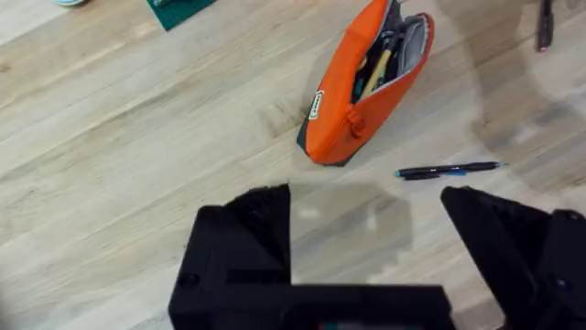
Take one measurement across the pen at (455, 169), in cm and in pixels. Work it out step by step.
True size ≈ 14.5 cm
Edge pixels: (396, 175), (501, 166)
Apparent size = √((501 - 396)² + (175 - 166)²) = 105 px
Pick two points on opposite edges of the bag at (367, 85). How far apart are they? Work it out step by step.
True size ≈ 10.0 cm
Edge pixels: (327, 66), (399, 101)
Apparent size = √((399 - 327)² + (101 - 66)²) = 80 px
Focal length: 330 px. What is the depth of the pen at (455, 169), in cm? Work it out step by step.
Depth = focal length × true size / apparent size = 330 × 14.5 / 105 = 45.6 cm
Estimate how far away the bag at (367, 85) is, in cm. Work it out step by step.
Depth = focal length × true size / apparent size = 330 × 10.0 / 80 = 41.2 cm
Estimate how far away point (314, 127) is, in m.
0.423
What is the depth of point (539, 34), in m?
0.470
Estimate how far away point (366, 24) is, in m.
0.400
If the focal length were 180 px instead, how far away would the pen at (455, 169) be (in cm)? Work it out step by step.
Depth = focal length × true size / apparent size = 180 × 14.5 / 105 = 24.9 cm
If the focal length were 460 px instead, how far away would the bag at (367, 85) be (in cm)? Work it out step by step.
Depth = focal length × true size / apparent size = 460 × 10.0 / 80 = 57.5 cm
